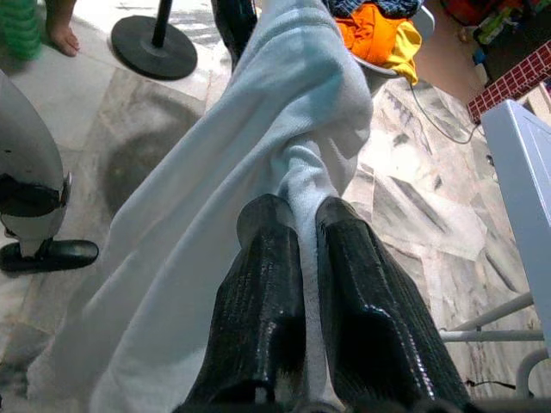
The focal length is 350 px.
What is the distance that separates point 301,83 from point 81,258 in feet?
2.862

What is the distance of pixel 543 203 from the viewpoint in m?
0.434

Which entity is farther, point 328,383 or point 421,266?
point 421,266

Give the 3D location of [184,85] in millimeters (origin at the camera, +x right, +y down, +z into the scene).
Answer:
(-323, -425, 1260)

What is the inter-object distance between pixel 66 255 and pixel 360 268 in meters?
0.909

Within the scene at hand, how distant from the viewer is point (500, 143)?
1.681ft

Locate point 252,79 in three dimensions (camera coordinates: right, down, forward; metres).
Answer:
(-0.008, -0.044, 0.125)

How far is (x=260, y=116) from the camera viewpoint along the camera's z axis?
124 millimetres

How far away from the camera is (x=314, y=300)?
0.075 meters

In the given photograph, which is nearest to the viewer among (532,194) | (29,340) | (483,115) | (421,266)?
(532,194)

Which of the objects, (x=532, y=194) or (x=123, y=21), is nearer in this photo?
(x=532, y=194)

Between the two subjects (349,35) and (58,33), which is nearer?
(349,35)

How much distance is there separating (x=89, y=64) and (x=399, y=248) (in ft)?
4.193

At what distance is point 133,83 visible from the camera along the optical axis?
3.821 feet

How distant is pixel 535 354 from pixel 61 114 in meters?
1.342

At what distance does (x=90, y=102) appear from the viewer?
106.2 cm

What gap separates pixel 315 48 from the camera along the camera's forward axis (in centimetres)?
11.5

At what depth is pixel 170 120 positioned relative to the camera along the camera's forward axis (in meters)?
1.162

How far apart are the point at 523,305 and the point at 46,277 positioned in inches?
40.69

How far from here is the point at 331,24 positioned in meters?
0.125

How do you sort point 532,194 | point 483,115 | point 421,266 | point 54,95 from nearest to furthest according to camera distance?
point 532,194 < point 483,115 < point 54,95 < point 421,266

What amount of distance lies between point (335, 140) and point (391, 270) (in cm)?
6.2

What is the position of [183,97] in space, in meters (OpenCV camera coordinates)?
(-0.319, -0.373, 1.232)
